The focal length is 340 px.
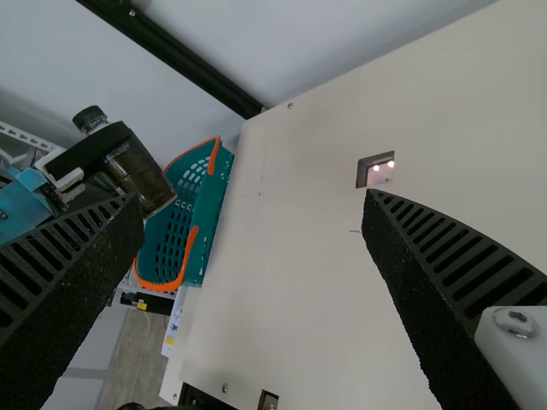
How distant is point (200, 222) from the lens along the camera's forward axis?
0.722 m

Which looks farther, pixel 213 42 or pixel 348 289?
pixel 213 42

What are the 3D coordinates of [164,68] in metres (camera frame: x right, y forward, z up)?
(-0.260, 0.792, 0.323)

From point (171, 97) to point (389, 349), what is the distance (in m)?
0.798

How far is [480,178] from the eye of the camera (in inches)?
15.26

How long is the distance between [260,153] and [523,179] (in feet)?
1.625

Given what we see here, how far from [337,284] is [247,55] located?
1.662 feet

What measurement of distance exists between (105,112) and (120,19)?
0.475 m

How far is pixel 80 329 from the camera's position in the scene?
8.2 cm

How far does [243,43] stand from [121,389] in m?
2.614

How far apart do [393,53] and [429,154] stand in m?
0.223

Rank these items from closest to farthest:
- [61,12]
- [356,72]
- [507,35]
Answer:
[507,35], [356,72], [61,12]

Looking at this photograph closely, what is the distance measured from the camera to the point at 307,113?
67.3 cm

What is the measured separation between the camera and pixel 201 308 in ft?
2.263

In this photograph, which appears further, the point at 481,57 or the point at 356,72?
the point at 356,72

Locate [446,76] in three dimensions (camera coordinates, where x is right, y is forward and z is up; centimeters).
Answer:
(24.3, 46.8, 18.1)

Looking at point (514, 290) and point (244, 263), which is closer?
point (514, 290)

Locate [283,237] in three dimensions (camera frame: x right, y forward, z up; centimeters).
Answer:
(1.6, 59.2, -5.8)

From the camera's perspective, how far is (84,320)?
0.273 feet

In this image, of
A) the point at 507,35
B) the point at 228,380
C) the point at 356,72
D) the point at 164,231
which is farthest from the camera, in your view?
the point at 164,231

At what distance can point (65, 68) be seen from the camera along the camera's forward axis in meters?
0.866

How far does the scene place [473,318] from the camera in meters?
0.061

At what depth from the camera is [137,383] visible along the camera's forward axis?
7.466ft
